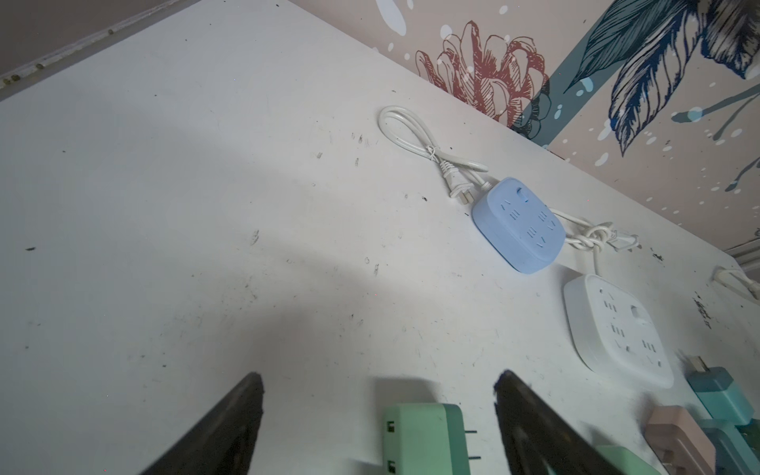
- Align with the white socket block: left or right? Reply in plain English.
- Horizontally, the white socket block is offset from the gripper to the right.
- What's the camera depth reading for the white socket block (metres)? Reply in plain English.
- The distance from the camera to the white socket block is 0.258 m.
